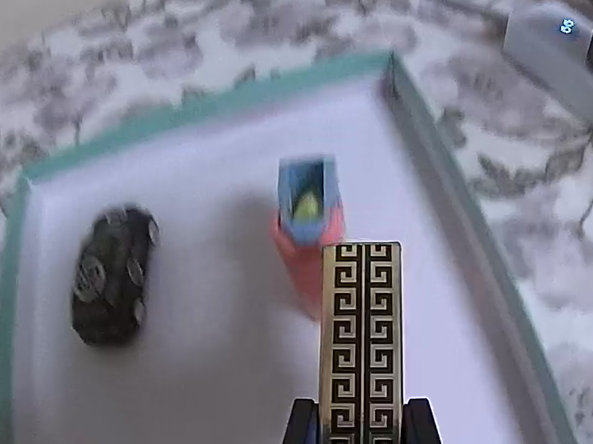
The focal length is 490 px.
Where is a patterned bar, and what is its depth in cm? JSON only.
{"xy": [361, 326], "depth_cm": 12.1}
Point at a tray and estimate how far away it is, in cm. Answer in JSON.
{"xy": [114, 440], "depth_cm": 19.3}
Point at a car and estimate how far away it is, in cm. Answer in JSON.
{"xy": [109, 286], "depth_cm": 19.7}
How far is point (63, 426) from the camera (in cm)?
19.7
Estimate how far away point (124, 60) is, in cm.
31.8
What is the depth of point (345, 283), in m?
0.125
